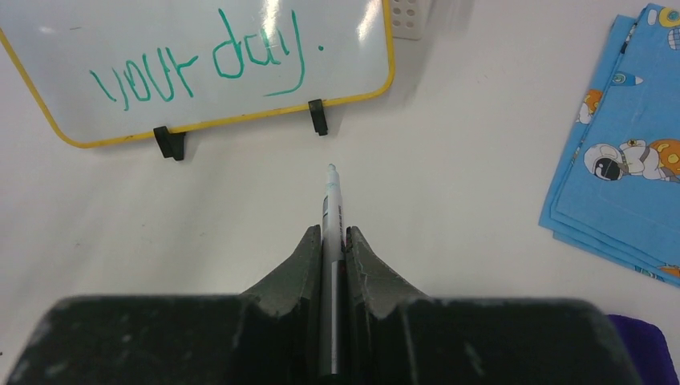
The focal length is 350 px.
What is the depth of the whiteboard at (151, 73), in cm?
33.0
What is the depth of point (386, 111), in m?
0.365
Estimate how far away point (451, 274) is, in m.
0.287
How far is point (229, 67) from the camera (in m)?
0.322
